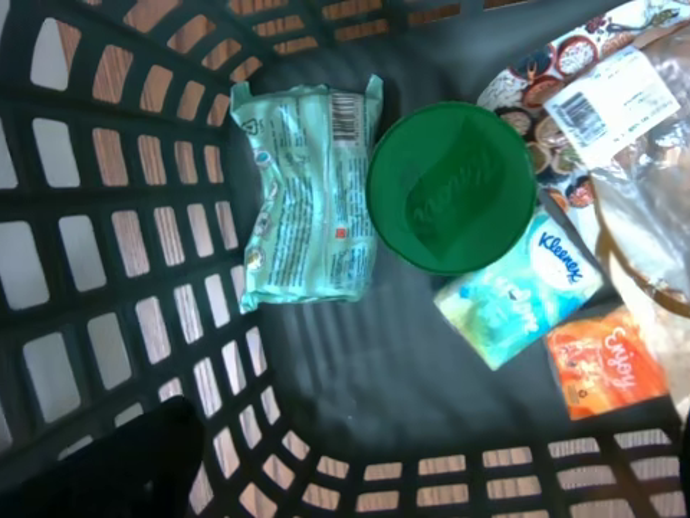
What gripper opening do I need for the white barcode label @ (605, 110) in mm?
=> around 49 mm
